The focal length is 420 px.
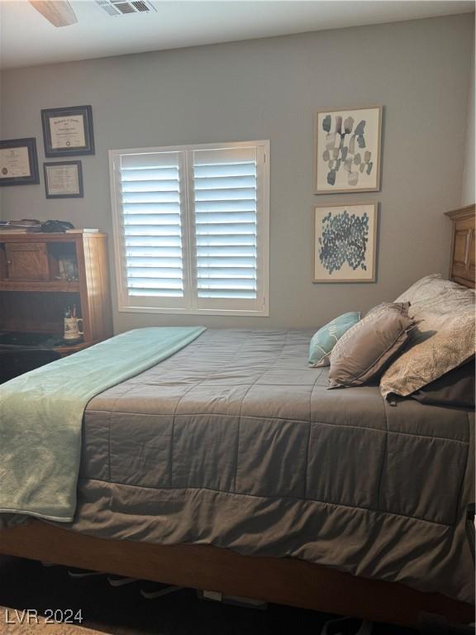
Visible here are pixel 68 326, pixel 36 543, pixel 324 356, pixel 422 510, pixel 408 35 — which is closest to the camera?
pixel 422 510

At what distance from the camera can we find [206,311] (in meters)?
3.18

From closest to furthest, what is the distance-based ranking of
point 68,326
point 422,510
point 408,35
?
point 422,510 < point 408,35 < point 68,326

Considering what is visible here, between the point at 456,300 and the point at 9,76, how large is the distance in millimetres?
3580

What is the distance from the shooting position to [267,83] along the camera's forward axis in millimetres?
2803

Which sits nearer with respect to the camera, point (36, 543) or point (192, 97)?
point (36, 543)

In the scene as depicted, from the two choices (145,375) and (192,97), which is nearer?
(145,375)

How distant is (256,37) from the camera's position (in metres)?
2.74

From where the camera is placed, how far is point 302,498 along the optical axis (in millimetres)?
1381

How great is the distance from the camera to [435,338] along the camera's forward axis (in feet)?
4.60

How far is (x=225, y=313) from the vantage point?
314 cm

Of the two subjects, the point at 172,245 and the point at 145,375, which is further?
the point at 172,245

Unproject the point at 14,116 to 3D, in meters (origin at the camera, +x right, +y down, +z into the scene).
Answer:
(-1.76, -1.58, 3.31)

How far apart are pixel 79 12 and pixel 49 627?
3013 mm

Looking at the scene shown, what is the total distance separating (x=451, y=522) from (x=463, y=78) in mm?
2505

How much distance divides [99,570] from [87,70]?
10.5 ft

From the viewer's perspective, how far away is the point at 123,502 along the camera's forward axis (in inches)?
59.2

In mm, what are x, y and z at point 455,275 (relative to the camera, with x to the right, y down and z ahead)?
(1279, -245, 2465)

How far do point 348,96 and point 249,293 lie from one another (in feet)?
4.73

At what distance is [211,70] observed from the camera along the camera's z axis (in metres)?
2.87

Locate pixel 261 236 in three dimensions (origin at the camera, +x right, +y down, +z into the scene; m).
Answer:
(0.17, -0.57, 2.96)

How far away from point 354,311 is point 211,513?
6.24ft

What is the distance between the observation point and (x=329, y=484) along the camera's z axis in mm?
1362
